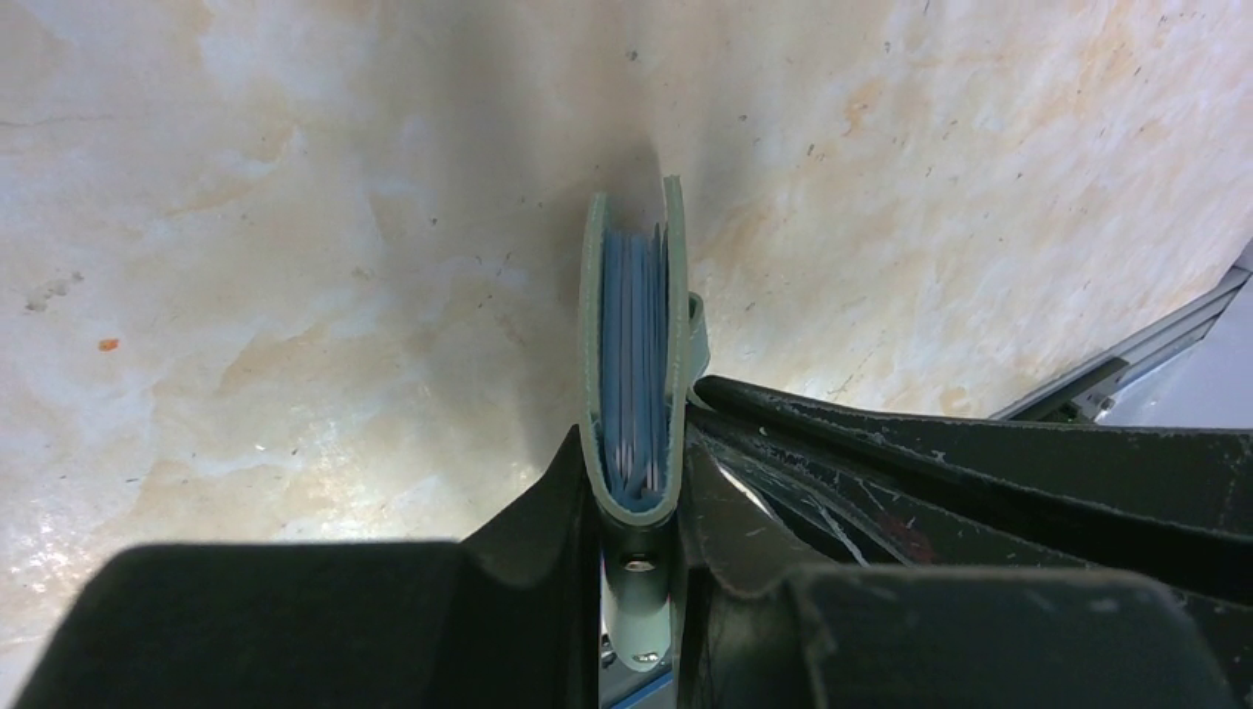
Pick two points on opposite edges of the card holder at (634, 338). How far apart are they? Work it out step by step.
Physical size ≈ 9.7 cm
Edge pixels: (643, 232), (643, 669)
Size in pixels = 669 - 232 = 437 px
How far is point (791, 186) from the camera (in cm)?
17.5
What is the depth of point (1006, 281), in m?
0.29
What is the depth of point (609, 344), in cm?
11.1
